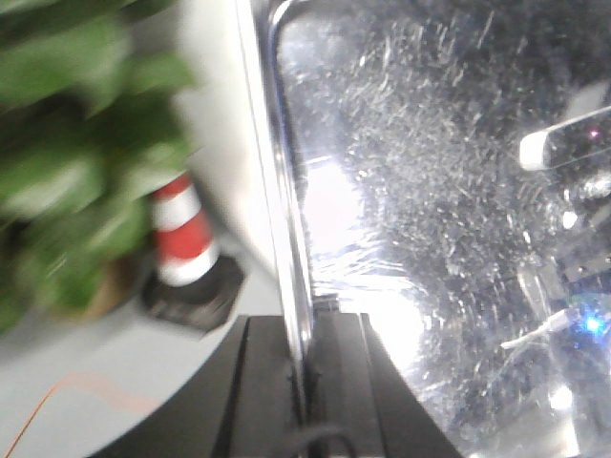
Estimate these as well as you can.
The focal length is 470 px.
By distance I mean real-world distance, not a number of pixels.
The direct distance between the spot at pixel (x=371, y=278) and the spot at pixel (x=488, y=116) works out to 8.0 cm.
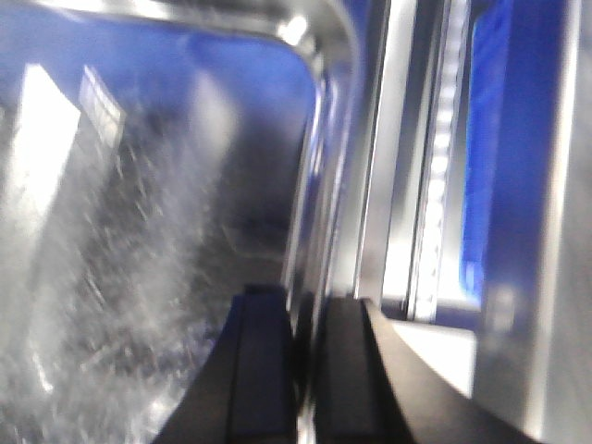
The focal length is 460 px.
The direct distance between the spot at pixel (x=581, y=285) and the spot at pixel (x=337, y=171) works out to 10.8 cm.
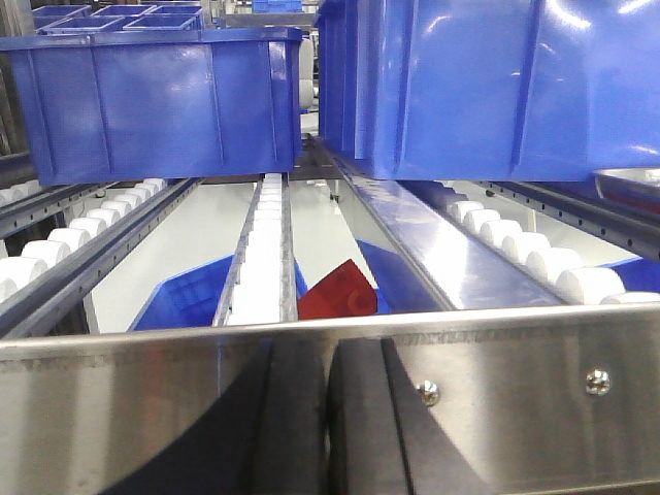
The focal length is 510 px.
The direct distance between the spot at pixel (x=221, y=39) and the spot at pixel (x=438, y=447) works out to 57.9 cm.
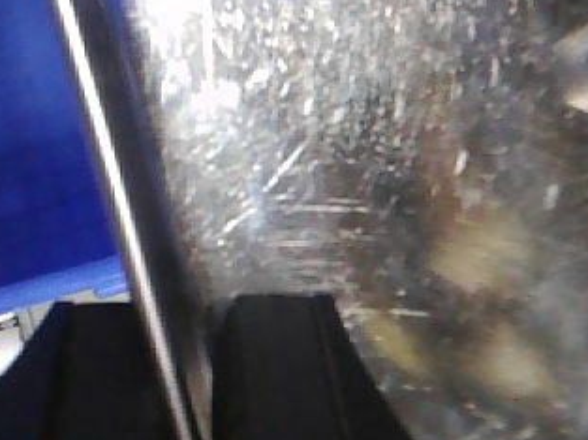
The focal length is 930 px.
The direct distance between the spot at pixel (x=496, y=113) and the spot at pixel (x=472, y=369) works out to 4.2 cm.
